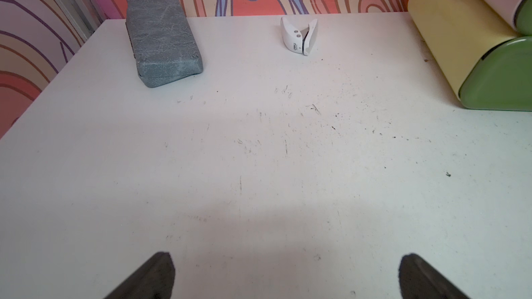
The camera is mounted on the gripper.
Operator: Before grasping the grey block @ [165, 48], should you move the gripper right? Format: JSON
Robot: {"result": false}
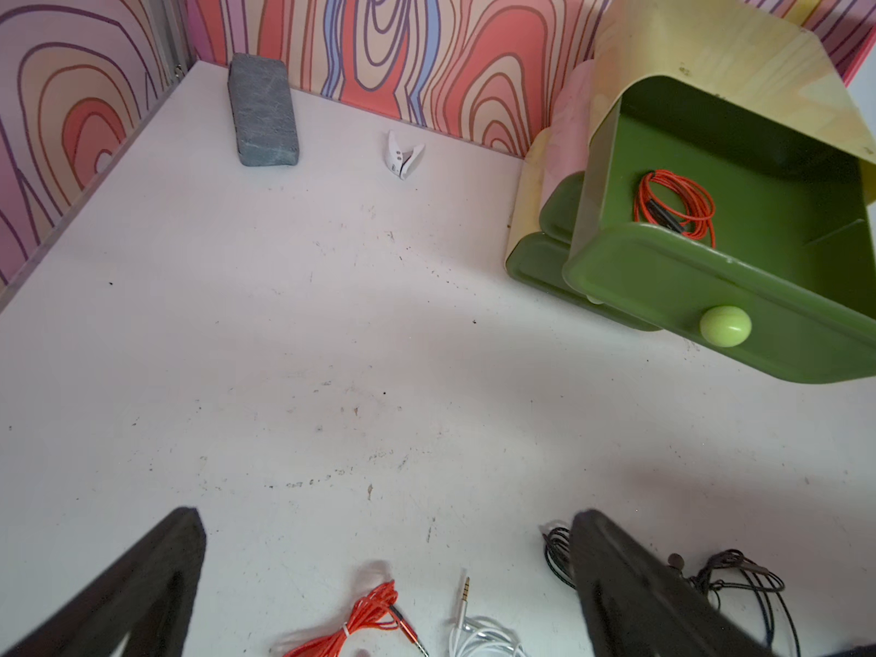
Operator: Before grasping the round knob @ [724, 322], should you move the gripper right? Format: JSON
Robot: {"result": true}
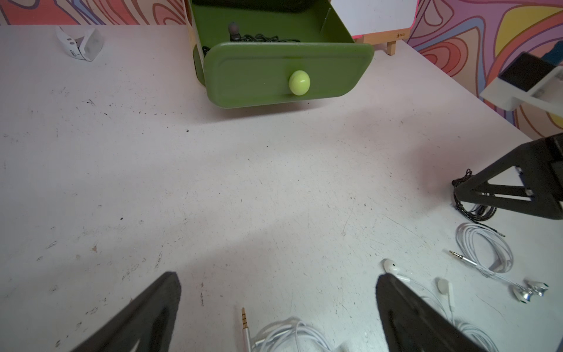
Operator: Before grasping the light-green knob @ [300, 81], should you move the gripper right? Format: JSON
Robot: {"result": true}
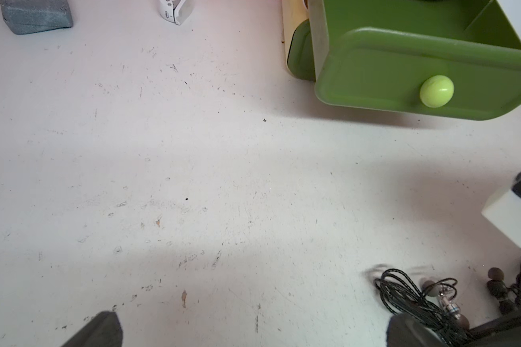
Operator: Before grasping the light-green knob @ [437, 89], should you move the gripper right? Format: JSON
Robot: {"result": true}
